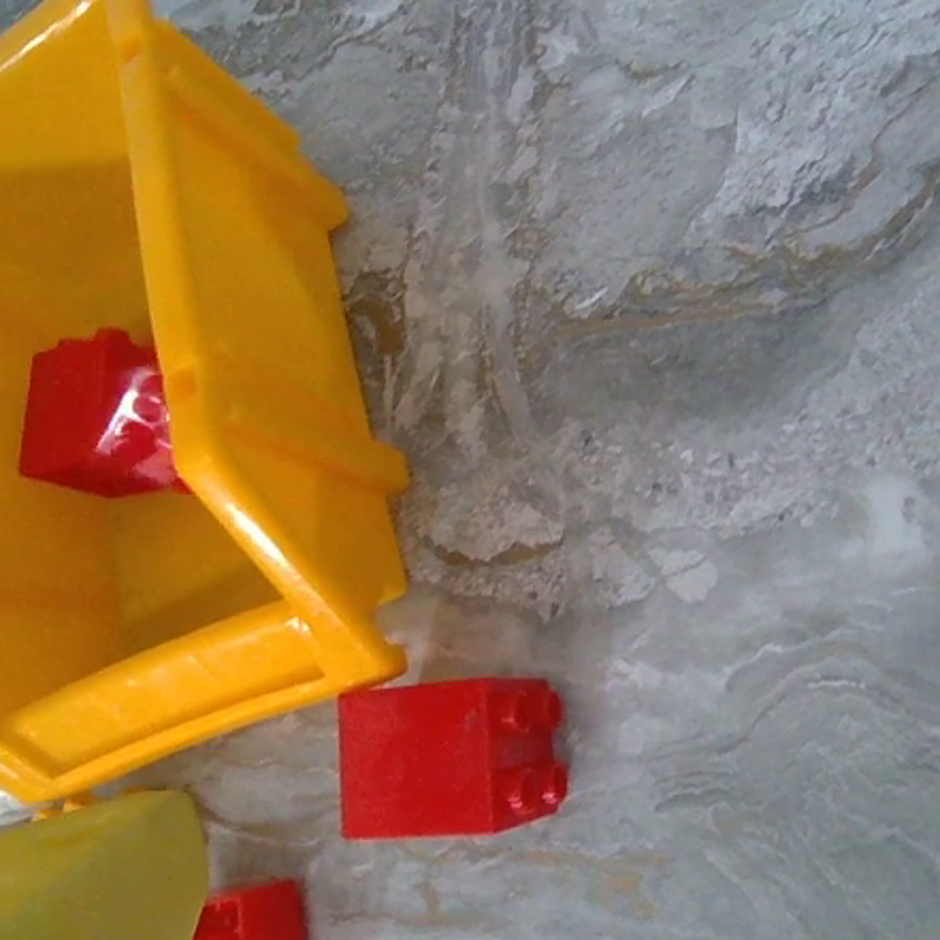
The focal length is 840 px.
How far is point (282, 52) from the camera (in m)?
0.283
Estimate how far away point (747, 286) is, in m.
0.200
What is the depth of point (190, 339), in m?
0.161
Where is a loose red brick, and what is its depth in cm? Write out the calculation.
Position in the image: (450, 757)
Edge pixels: (341, 765), (555, 752)
Size in pixels = √((555 − 341)² + (765 − 752)²) = 214 px
True size ≈ 4.8 cm
Distance from the camera = focal length × true size / size in pixels = 840 × 4.8 / 214 = 18.8 cm
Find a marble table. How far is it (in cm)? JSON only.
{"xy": [845, 320], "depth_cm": 18.9}
